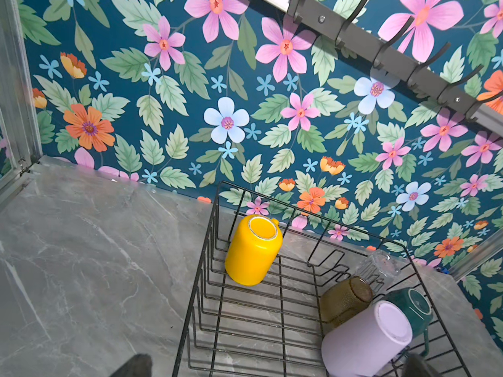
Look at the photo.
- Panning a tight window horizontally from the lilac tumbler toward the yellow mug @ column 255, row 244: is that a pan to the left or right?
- left
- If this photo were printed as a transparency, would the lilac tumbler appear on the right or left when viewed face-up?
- right
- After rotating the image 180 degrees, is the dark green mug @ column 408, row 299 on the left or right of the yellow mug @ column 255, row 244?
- left
